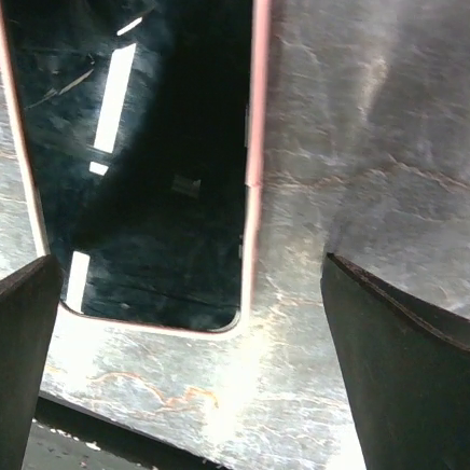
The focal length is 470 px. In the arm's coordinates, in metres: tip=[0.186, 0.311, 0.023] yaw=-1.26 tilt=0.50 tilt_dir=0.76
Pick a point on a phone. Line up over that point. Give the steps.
Phone: pixel (129, 46)
Spot straight below the gripper: (198, 248)
Gap right in the picture ~ -0.019 m
Gap up in the picture ~ 0.066 m
Picture right, in the arm's axes = (cos(yaw), sin(yaw)) = (cos(-1.26), sin(-1.26)) = (0.306, -0.952)
Picture up, in the arm's axes = (-sin(yaw), cos(yaw)) = (0.952, 0.306)
Move = gap right * picture right + gap up * picture up = -0.019 * (0.306, -0.952) + 0.066 * (0.952, 0.306) = (0.057, 0.038) m
Goal = tip + move = (0.186, 0.311) + (0.057, 0.038) = (0.243, 0.349) m
Length of the move = sqrt(0.057**2 + 0.038**2) = 0.069 m
Already lined up (within 0.02 m)? 0.069 >= 0.02, so no
